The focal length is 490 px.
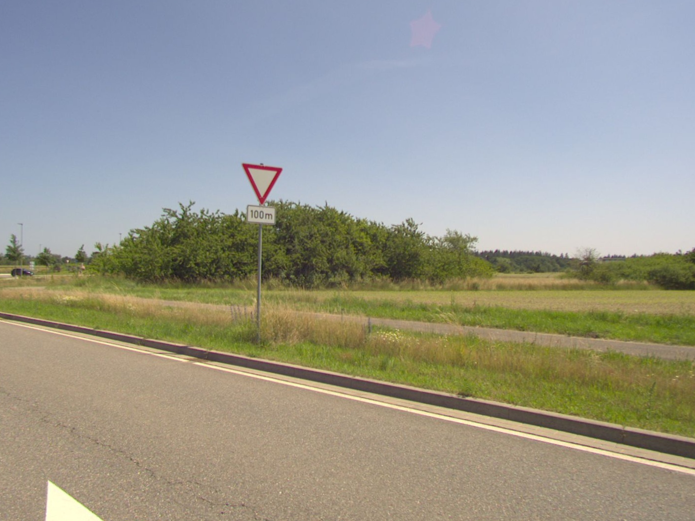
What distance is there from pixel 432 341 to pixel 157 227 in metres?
36.5

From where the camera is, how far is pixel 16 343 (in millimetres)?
9715

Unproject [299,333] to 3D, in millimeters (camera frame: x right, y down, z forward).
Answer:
(-939, 1374, 9543)

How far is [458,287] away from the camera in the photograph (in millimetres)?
48840

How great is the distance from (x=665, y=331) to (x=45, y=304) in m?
18.9

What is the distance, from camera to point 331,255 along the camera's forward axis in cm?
4567

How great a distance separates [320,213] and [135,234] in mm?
17155

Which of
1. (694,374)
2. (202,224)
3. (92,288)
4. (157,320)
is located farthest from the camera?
(202,224)

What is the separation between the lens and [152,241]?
38996 mm

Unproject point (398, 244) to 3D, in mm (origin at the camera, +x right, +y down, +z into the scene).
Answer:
(5131, -1582, 51677)

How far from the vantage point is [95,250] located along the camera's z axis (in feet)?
130

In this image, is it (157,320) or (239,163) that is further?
(157,320)

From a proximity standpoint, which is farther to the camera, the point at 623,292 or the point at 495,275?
the point at 623,292

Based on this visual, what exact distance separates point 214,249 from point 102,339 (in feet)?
102

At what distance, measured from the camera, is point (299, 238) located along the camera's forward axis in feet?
155

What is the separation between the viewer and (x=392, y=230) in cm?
5340

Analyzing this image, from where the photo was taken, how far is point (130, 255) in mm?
37822

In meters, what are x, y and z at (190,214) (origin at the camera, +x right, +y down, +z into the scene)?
(-13.64, -3.92, 41.74)

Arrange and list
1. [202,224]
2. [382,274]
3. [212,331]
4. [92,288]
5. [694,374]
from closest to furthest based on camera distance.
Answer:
[694,374], [212,331], [92,288], [202,224], [382,274]

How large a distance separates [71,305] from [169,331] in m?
7.39

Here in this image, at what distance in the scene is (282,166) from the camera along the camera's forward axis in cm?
920

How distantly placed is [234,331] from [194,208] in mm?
35110

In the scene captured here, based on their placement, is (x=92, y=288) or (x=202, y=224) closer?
(x=92, y=288)
